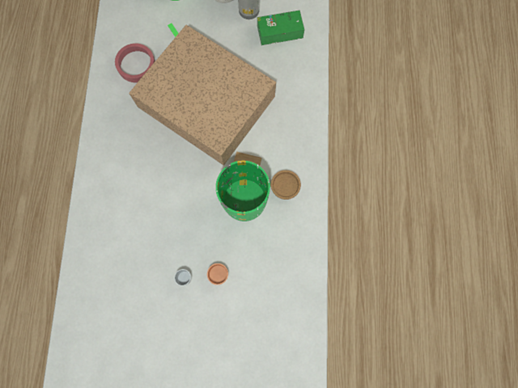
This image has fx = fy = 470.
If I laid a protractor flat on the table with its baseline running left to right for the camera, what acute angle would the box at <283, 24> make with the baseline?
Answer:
About 11°.
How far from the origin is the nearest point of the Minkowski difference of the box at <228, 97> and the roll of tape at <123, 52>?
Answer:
About 25 mm.
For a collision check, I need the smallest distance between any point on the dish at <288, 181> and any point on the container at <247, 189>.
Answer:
About 15 mm.
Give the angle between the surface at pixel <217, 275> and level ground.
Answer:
About 0°.
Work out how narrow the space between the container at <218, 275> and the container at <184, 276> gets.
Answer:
About 33 mm.
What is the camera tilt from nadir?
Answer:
About 12°.
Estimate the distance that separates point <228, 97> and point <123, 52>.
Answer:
About 304 mm.
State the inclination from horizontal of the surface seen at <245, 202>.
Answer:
About 0°.
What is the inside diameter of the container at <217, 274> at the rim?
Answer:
About 41 mm.
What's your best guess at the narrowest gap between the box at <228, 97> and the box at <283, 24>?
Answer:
About 94 mm.
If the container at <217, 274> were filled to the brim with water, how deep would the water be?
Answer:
About 20 mm.
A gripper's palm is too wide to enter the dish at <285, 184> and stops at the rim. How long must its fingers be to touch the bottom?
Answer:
About 10 mm.
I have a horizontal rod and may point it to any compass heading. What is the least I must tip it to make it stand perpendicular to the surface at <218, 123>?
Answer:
About 90°.
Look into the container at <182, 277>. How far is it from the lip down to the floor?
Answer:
About 28 mm.
